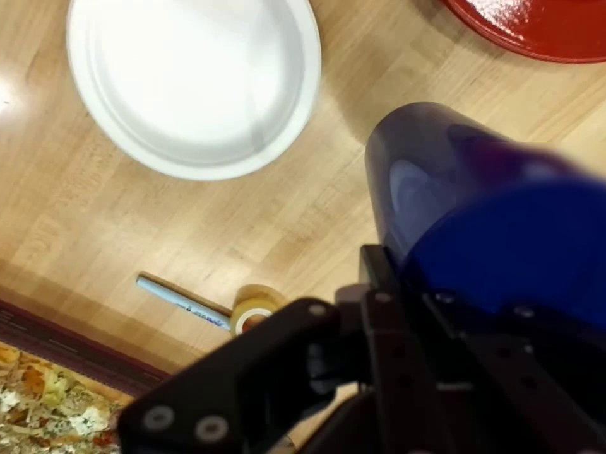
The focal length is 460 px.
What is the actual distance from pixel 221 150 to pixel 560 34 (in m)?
0.223

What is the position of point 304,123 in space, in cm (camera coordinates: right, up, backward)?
(0.1, 6.8, -30.6)

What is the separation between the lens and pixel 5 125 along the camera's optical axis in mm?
323

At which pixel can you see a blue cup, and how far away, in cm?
[537,252], 18.9 cm

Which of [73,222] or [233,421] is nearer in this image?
[233,421]

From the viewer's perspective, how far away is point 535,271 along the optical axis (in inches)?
7.47

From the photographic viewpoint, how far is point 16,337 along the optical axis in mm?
372

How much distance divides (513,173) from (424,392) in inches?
3.41

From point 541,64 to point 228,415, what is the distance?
0.312 meters

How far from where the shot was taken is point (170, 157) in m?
0.315

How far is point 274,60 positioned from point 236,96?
0.035 m

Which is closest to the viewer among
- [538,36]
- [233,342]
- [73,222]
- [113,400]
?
[233,342]

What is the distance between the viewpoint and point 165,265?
1.254 ft

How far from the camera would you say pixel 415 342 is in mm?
99

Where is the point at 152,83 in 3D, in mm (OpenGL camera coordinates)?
(-97, 93, -299)

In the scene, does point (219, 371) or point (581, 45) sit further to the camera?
point (581, 45)

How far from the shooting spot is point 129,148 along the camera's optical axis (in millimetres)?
309

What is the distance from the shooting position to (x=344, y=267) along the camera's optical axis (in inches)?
15.14
